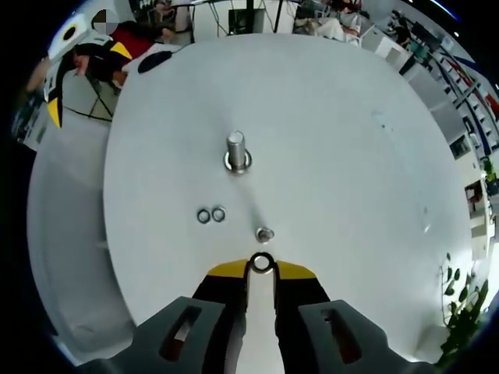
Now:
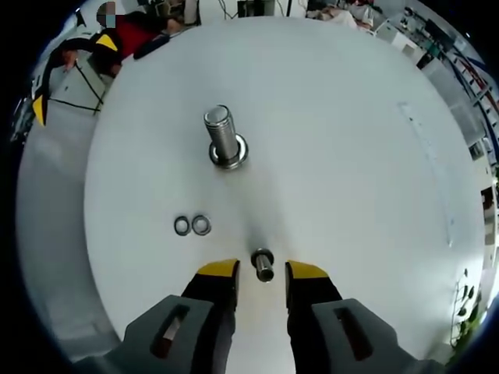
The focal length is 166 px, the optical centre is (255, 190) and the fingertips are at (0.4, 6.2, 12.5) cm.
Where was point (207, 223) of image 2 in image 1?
[223, 213]
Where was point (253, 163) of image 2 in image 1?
[256, 169]
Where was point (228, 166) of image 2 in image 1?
[237, 171]
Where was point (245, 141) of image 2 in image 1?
[249, 153]
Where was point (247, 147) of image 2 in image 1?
[251, 158]
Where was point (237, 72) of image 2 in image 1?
[237, 89]
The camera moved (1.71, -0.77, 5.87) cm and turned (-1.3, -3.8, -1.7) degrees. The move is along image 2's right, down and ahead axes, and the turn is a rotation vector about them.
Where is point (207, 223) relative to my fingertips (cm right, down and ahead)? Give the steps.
Same point in image 1: (223, 213)
Lens distortion: small
Corrected for the turn = (223, 213) rotated by (1.3, 3.8, 1.7) degrees = (234, 208)
Shift in x = 234 - 207 = 27 px
Pixels from centre = 234 - 255 = -21 px
Depth = (focal length · move right - pixels from centre · move ahead) / shift = (166 · 1.71 - (-21) · 5.87) / 27 = (283.86 - (-123.27)) / 27 = 407.13 / 27 = 15.1 cm
Right of the camera ≈ -4.6 cm
Down from the camera ≈ 3.1 cm
From the fingertips = (right, down, depth) - fingertips = (-4.6, 3.1, 15.1) - (0.4, 6.2, 12.5) = (-5.0, -3.1, 2.6) cm
Would closing now pinch that exact spot? no
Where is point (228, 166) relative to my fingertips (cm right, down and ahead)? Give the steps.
Same point in image 1: (237, 171)
Lens distortion: small
Corrected for the turn = (237, 171) rotated by (1.3, 3.8, 1.7) degrees = (249, 167)
Shift in x = 249 - 228 = 21 px
Pixels from centre = 249 - 255 = -6 px
Depth = (focal length · move right - pixels from centre · move ahead) / shift = (166 · 1.71 - (-6) · 5.87) / 21 = (283.86 - (-35.22)) / 21 = 319.08 / 21 = 15.2 cm
Right of the camera = (x - centre x) · depth / focal length = (228 - 255) · 15.2 / 166 = -2.5 cm
Down from the camera = (y - centre y) · depth / focal length = (166 - 190) · 15.2 / 166 = -2.2 cm
From the fingertips = (right, down, depth) - fingertips = (-2.5, -2.2, 15.2) - (0.4, 6.2, 12.5) = (-2.9, -8.4, 2.7) cm
Would closing now pinch that exact spot? no
